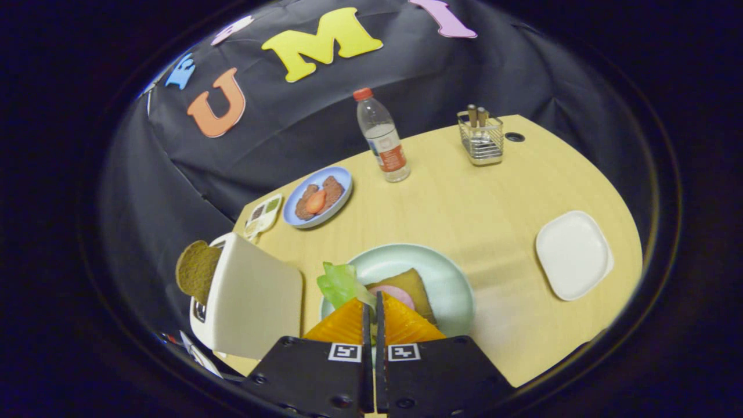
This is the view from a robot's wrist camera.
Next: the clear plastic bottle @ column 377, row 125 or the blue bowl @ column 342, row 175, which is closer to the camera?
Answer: the clear plastic bottle
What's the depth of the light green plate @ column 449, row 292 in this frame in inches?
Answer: 8 inches
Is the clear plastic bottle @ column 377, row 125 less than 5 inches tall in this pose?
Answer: no
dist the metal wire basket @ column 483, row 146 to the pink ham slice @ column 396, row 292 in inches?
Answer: 14 inches
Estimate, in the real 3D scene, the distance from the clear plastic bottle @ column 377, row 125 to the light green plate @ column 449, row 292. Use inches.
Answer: 13 inches
